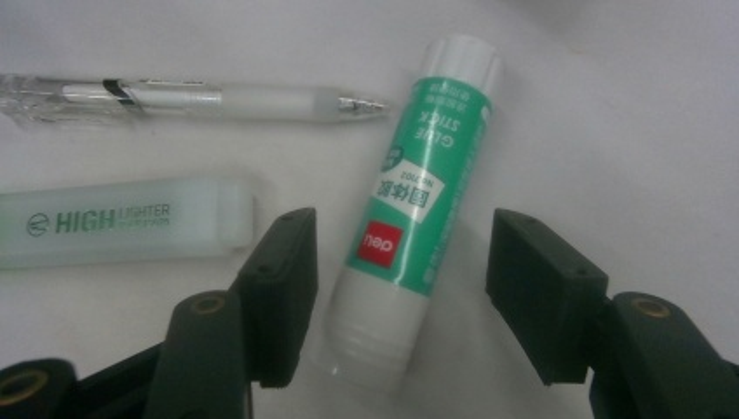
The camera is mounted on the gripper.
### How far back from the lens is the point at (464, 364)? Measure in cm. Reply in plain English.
Looking through the camera, the point at (464, 364) is about 11.1cm away.

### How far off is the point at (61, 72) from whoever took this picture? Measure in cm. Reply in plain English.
The point at (61, 72) lies at roughly 14.0cm from the camera.

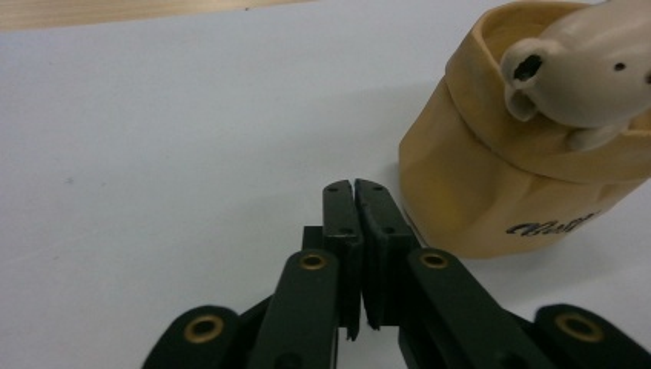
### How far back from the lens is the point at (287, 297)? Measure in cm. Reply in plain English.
Looking through the camera, the point at (287, 297) is about 6.0cm away.

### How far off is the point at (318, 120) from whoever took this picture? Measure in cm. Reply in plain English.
The point at (318, 120) lies at roughly 18.2cm from the camera.

